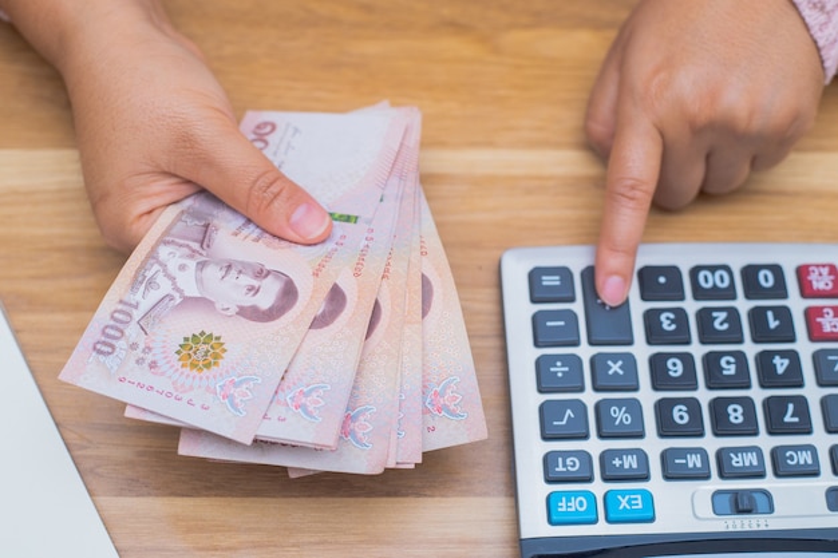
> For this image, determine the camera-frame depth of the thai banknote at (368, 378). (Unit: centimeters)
47.9 centimeters
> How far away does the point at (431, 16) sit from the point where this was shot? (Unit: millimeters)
597 millimeters
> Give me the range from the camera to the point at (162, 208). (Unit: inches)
20.5 inches
